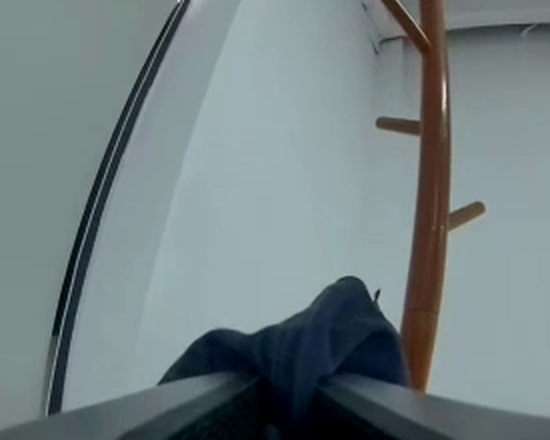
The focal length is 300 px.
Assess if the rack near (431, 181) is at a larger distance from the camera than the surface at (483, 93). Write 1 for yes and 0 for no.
0
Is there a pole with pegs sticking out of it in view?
yes, there is
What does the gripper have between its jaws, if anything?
It has a piece of dark blue fabric between its jaws.
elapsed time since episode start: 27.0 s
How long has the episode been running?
27.0 s
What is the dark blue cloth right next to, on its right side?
a brown pole with pegs
